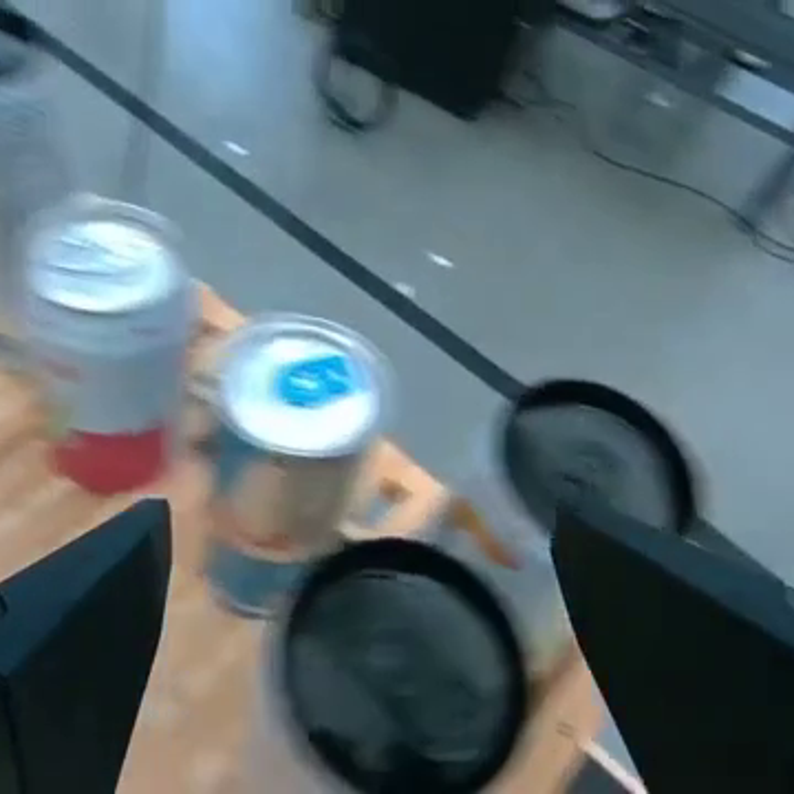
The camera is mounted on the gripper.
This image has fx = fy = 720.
**For my lab report, what is the width of the red-and-white can at pixel (111, 301)?**
Approximately 2.1 inches

**What's the camera's distance to the red-and-white can at pixel (111, 301)?**
Approximately 9.3 inches

